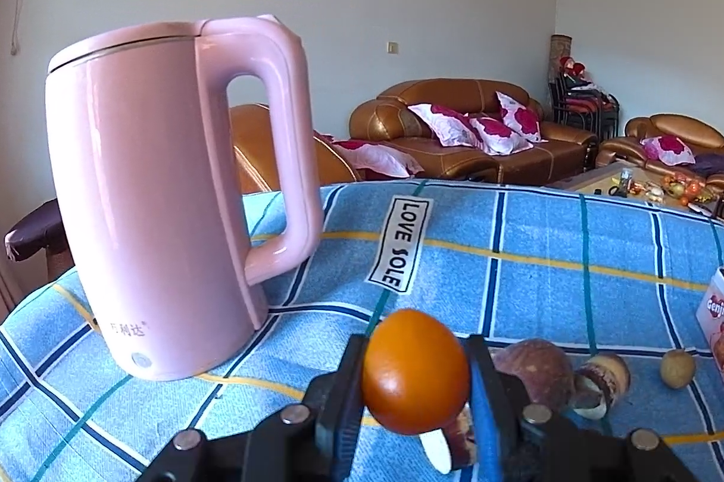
Q1. Zoomed in at the top of this image and scrolling down, which of the small orange at (414, 382) or the pink kettle comes into view first?
A1. the pink kettle

Q2. Horizontally in the camera view, the space between the pink kettle and the small orange at (414, 382) lies on which side of the pink kettle, left or right?
A2. right

Q3. To slide the pink kettle toward the centre of the photo, which side of it should you push on, right or left?
A3. left

